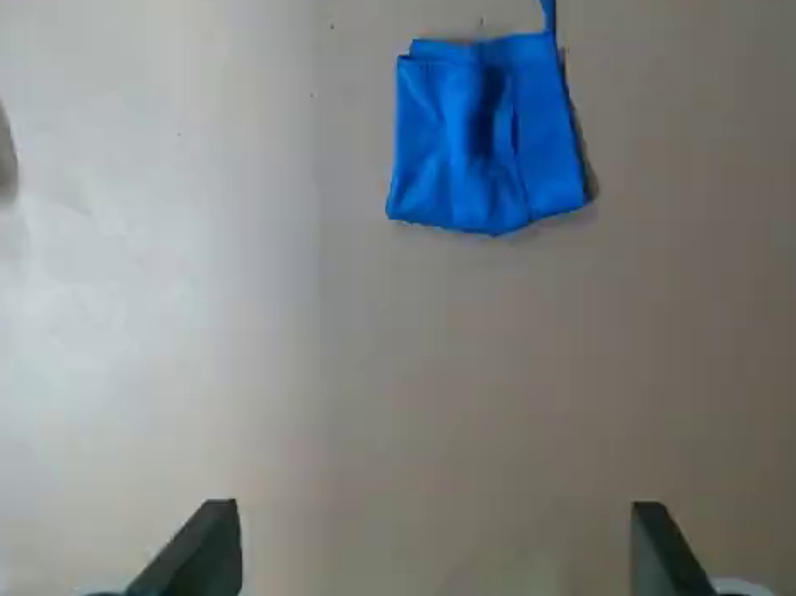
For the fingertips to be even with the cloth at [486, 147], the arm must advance 39 centimetres.
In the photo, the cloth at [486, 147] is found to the right of the gripper.
